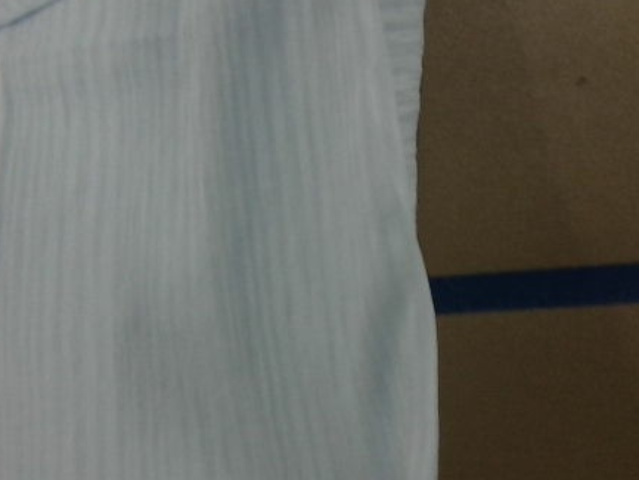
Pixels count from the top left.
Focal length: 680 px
Operator: Range to pixel (585, 455)? Report lengths in millimetres.
Robot: 164
Operator: quick q: pixel (8, 340) under 480 millimetres from the cam?
Robot: Yes
Operator: please estimate depth for pixel (36, 160)
Report lengths in millimetres.
Robot: 201
Operator: What's the distance to pixel (521, 437) from the camera position? Report lengths in millimetres.
Robot: 168
Operator: Give an estimate of the distance between pixel (8, 340) and pixel (521, 437). Report lengths in millimetres.
Robot: 142
Operator: Pixel (95, 36) is how far from the camera? Report lengths in millimetres.
Robot: 197
